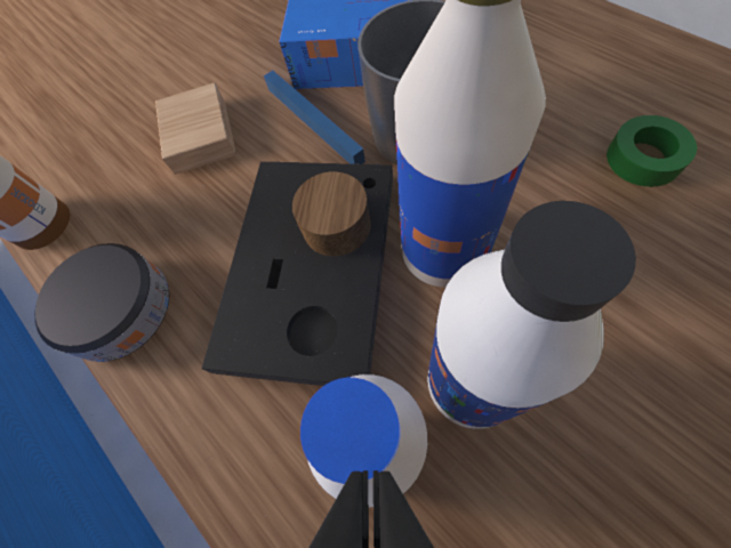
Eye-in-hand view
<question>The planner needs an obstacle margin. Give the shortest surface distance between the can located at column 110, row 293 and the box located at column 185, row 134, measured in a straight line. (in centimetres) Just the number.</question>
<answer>8.9</answer>
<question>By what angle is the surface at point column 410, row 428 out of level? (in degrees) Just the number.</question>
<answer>69</answer>
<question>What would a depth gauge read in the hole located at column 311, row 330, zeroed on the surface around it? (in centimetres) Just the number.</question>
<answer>0.8</answer>
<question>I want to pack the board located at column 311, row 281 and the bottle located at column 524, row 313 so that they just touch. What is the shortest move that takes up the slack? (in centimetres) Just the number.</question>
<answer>3.9</answer>
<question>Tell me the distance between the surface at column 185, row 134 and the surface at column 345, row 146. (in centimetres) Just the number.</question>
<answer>14.6</answer>
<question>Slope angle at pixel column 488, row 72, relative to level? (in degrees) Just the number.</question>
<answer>64</answer>
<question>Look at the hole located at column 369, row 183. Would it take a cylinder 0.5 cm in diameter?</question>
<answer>yep</answer>
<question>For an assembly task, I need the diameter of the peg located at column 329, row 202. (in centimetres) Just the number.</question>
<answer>5.2</answer>
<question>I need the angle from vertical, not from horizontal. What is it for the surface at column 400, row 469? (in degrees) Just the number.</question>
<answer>21</answer>
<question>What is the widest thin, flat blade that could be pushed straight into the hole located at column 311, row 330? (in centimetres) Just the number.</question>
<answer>3.6</answer>
